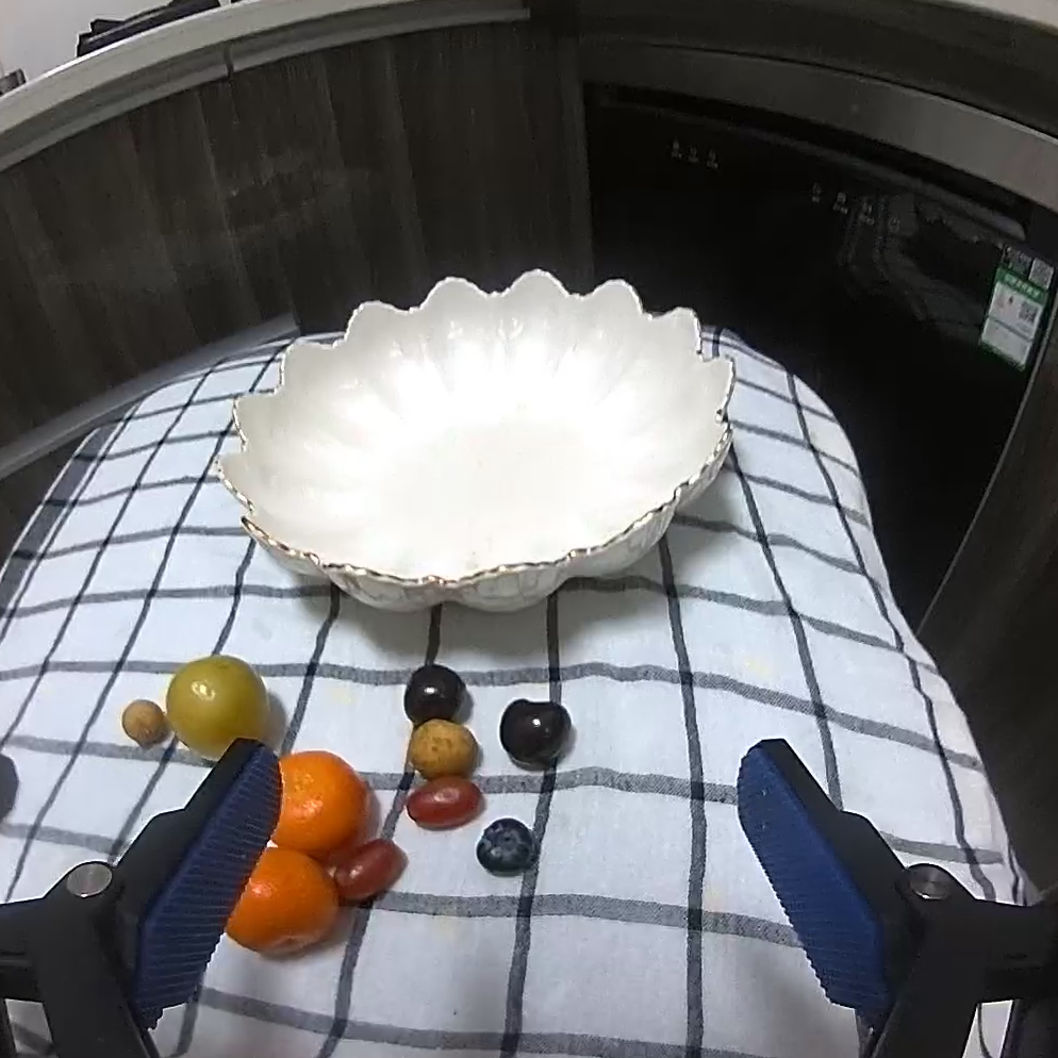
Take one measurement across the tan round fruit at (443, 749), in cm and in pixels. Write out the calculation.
Real span ≈ 2.7 cm
Edge pixels: (408, 749), (476, 749)
Span in the image = 476 − 408 = 68 px
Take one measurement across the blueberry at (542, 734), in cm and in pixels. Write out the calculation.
Real span ≈ 2.7 cm
Edge pixels: (499, 730), (567, 737)
Span in the image = √((567 − 499)² + (737 − 730)²) = 68 px
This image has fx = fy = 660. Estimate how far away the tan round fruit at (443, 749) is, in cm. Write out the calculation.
Depth = focal length × real span ÷ span in the image = 660 × 2.7 ÷ 68 = 26.2 cm
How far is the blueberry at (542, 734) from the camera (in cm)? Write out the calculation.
Depth = focal length × real span ÷ span in the image = 660 × 2.7 ÷ 68 = 26.2 cm
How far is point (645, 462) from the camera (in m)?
0.37
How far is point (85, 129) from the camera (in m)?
0.46
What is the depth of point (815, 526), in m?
0.33
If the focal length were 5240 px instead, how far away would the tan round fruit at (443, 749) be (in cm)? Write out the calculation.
Depth = focal length × real span ÷ span in the image = 5240 × 2.7 ÷ 68 = 208.1 cm
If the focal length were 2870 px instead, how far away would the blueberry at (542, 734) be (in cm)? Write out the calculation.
Depth = focal length × real span ÷ span in the image = 2870 × 2.7 ÷ 68 = 114.0 cm
